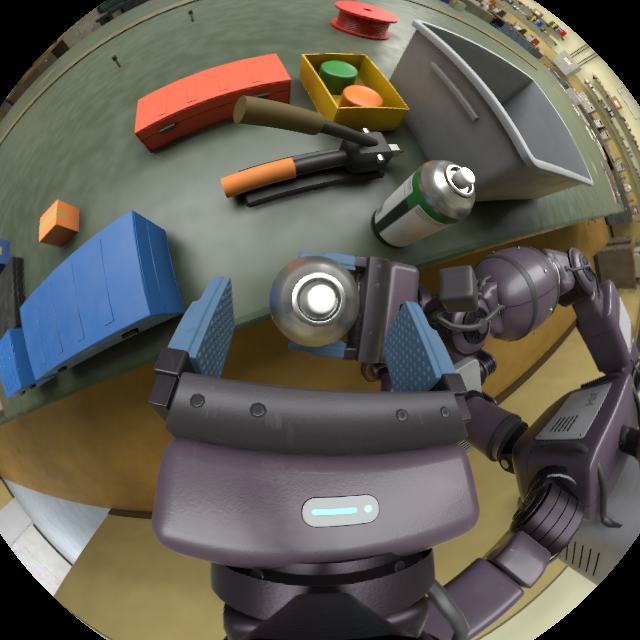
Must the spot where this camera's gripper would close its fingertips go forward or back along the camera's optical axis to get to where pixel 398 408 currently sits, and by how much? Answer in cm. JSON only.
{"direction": "back", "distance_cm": 6.5}

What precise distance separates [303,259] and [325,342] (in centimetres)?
5.7

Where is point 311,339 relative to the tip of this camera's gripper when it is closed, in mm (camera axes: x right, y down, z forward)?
(-3, 16, 16)

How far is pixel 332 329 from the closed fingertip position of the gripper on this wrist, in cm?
1.9

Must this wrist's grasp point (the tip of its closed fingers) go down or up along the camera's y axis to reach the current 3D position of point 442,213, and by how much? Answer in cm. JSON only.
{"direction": "up", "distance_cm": 8.9}

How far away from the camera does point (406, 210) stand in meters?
0.200

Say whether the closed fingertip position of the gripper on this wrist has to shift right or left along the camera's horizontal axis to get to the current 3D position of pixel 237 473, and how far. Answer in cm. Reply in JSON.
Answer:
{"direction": "left", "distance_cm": 1.7}

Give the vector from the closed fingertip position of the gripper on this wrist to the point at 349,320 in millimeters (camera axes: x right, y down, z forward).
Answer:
(21, 3, 17)

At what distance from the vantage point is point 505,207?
12.89 inches

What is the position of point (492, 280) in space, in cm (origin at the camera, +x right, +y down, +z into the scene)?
(20.7, -4.7, 22.2)

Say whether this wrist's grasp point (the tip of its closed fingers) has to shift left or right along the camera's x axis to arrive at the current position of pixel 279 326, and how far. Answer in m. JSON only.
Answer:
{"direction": "left", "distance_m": 0.025}

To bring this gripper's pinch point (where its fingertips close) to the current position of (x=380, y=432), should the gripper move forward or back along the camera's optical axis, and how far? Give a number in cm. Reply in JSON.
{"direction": "back", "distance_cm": 7.1}

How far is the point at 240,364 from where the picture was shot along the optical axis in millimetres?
1156

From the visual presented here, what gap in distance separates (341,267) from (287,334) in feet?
0.188

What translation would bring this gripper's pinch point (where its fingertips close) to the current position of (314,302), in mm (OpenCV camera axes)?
(-1, -6, -6)

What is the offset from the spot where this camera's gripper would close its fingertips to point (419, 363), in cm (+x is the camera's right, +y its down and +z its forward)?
(5.0, 2.4, -2.9)

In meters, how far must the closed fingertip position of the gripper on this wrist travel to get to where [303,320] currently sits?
0.010

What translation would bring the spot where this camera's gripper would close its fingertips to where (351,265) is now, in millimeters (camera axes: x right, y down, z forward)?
(30, -45, 70)

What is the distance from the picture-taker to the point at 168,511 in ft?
0.105

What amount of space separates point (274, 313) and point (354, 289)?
0.179ft
